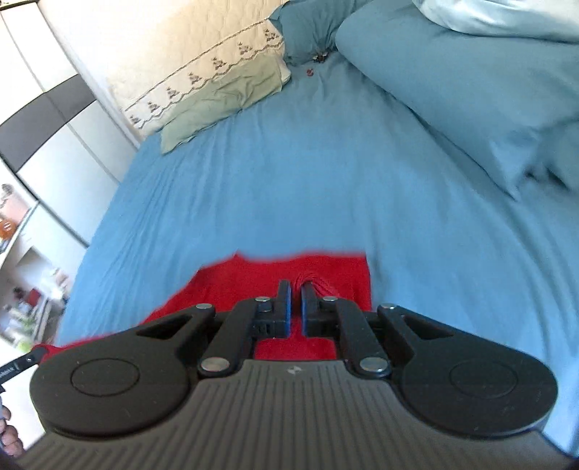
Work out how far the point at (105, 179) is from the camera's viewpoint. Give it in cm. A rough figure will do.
117
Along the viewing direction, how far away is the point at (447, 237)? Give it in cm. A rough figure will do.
32
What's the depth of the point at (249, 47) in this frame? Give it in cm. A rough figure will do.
110
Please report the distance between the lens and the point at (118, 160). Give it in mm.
1303
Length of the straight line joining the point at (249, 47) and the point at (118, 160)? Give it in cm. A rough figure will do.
97
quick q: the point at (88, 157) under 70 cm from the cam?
no
